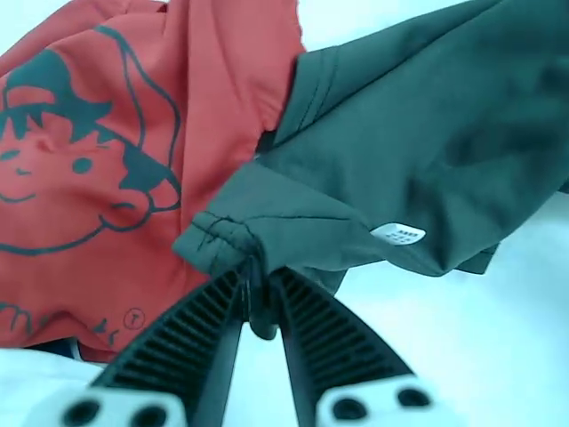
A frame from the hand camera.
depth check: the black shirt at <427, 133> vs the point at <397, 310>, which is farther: point at <397, 310>
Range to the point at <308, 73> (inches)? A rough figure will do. 7
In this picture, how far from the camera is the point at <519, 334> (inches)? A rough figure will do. 8
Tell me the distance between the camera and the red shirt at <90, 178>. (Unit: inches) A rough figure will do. 8
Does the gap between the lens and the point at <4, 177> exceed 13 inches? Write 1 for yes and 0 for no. 0
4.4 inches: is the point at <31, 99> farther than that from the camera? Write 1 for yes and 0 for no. 1
